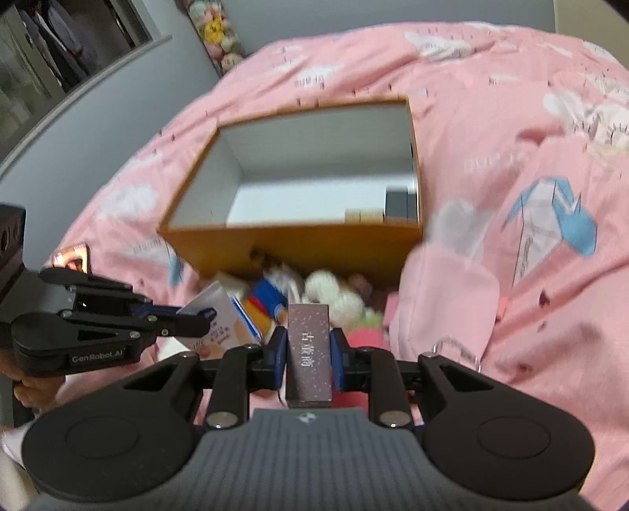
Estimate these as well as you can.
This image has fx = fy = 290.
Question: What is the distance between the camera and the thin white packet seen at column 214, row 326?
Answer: Looks like 23.1cm.

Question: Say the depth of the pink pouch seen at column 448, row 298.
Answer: Approximately 21.3cm.

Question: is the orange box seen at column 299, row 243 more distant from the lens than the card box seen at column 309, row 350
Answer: Yes

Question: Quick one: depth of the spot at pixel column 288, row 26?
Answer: It's 162.3cm away.

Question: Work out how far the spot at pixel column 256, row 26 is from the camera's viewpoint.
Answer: Depth: 165.0cm.

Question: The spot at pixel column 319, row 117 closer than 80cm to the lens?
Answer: Yes

